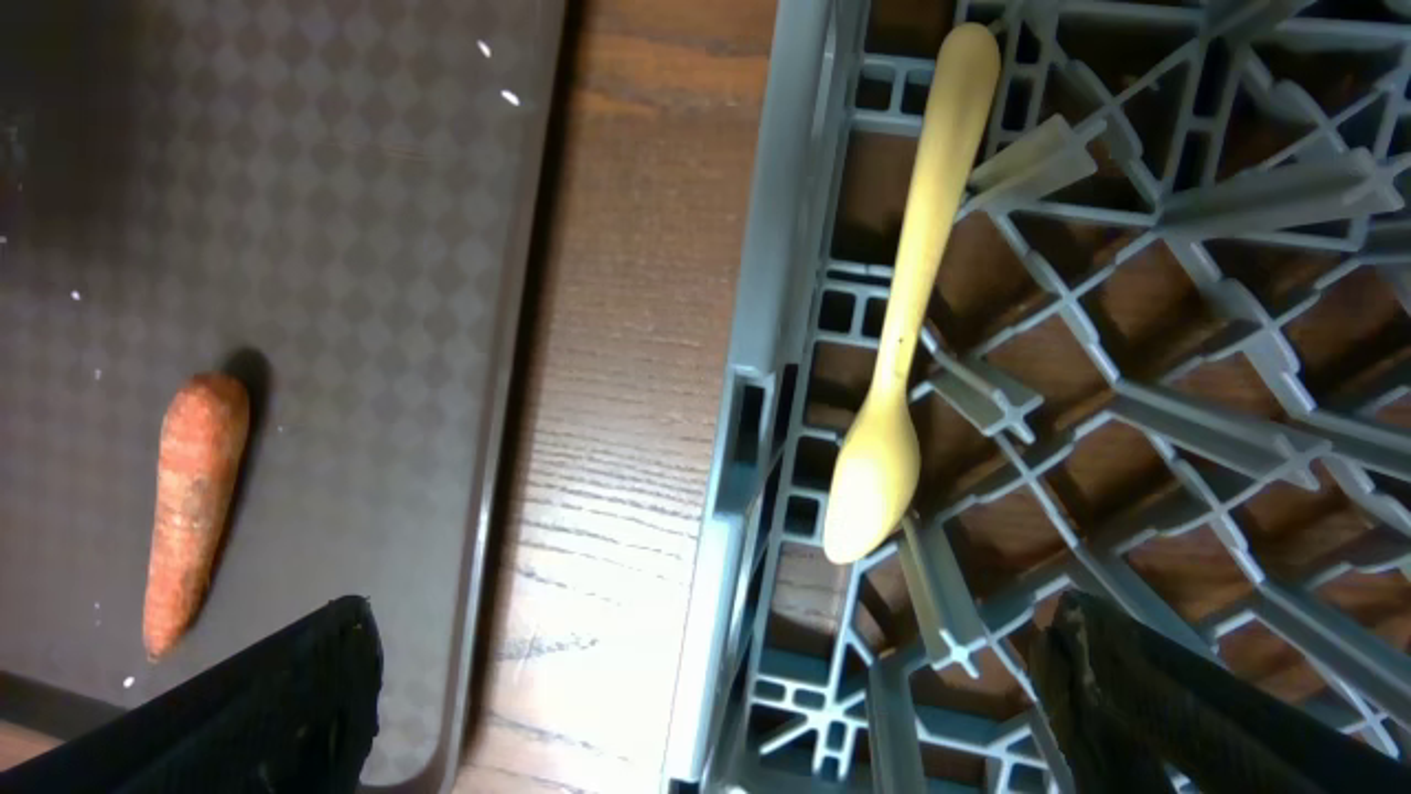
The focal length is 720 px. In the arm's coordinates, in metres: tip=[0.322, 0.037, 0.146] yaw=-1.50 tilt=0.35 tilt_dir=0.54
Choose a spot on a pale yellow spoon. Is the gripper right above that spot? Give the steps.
Pale yellow spoon: pixel (878, 455)
Spot straight below the gripper: (743, 527)
Error right in the picture ≈ 0.032 m
Error up in the picture ≈ 0.004 m
Picture right, in the arm's axes = (cos(yaw), sin(yaw)) = (cos(-1.50), sin(-1.50)) = (0.071, -0.997)
Picture up, in the arm's axes = (-sin(yaw), cos(yaw)) = (0.997, 0.071)
Move = error right * picture right + error up * picture up = 0.032 * (0.071, -0.997) + 0.004 * (0.997, 0.071) = (0.006, -0.032) m
New position = tip + move = (0.322, 0.037) + (0.006, -0.032) = (0.328, 0.005) m
Distance to move = sqrt(0.006^2 + (-0.032)^2) = 0.033 m
Lined up (within 0.02 m)? 0.033 >= 0.02, so no
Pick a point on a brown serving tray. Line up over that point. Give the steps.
Brown serving tray: pixel (281, 175)
Spot straight below the gripper: (743, 527)
Error right in the picture ≈ -0.184 m
Error up in the picture ≈ 0.093 m
Picture right, in the arm's axes = (cos(yaw), sin(yaw)) = (cos(-1.50), sin(-1.50)) = (0.071, -0.997)
Picture up, in the arm's axes = (-sin(yaw), cos(yaw)) = (0.997, 0.071)
Move = error right * picture right + error up * picture up = -0.184 * (0.071, -0.997) + 0.093 * (0.997, 0.071) = (0.080, 0.190) m
New position = tip + move = (0.322, 0.037) + (0.080, 0.190) = (0.402, 0.227) m
Distance to move = sqrt(0.080^2 + 0.190^2) = 0.206 m
Lined up already (within 0.02 m)? 0.206 >= 0.02, so no
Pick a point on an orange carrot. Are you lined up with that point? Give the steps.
Orange carrot: pixel (208, 415)
Spot straight below the gripper: (743, 527)
Error right in the picture ≈ -0.203 m
Error up in the picture ≈ 0.005 m
Picture right, in the arm's axes = (cos(yaw), sin(yaw)) = (cos(-1.50), sin(-1.50)) = (0.071, -0.997)
Picture up, in the arm's axes = (-sin(yaw), cos(yaw)) = (0.997, 0.071)
Move = error right * picture right + error up * picture up = -0.203 * (0.071, -0.997) + 0.005 * (0.997, 0.071) = (-0.009, 0.203) m
New position = tip + move = (0.322, 0.037) + (-0.009, 0.203) = (0.313, 0.240) m
Distance to move = sqrt((-0.009)^2 + 0.203^2) = 0.203 m
Lined up (within 0.02 m)? 0.203 >= 0.02, so no
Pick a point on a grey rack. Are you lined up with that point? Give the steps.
Grey rack: pixel (801, 717)
Spot straight below the gripper: (743, 527)
Error right in the picture ≈ 0.012 m
Error up in the picture ≈ -0.094 m
Picture right, in the arm's axes = (cos(yaw), sin(yaw)) = (cos(-1.50), sin(-1.50)) = (0.071, -0.997)
Picture up, in the arm's axes = (-sin(yaw), cos(yaw)) = (0.997, 0.071)
Move = error right * picture right + error up * picture up = 0.012 * (0.071, -0.997) + (-0.094) * (0.997, 0.071) = (-0.093, -0.019) m
New position = tip + move = (0.322, 0.037) + (-0.093, -0.019) = (0.229, 0.018) m
Distance to move = sqrt((-0.093)^2 + (-0.019)^2) = 0.095 m
Lined up (within 0.02 m)? 0.095 >= 0.02, so no
